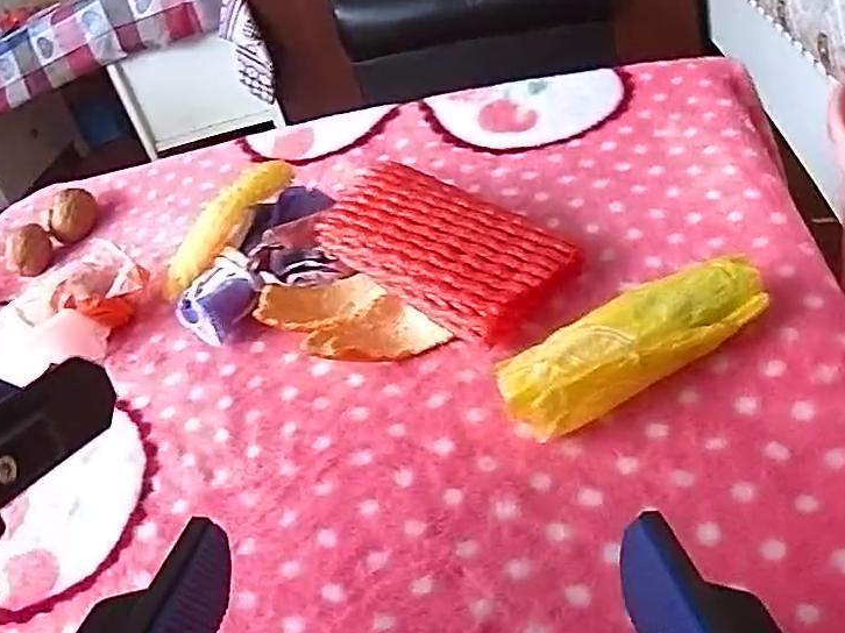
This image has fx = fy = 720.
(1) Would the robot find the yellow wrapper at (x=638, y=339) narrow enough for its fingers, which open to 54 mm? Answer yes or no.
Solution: Yes
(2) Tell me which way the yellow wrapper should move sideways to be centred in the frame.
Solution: left
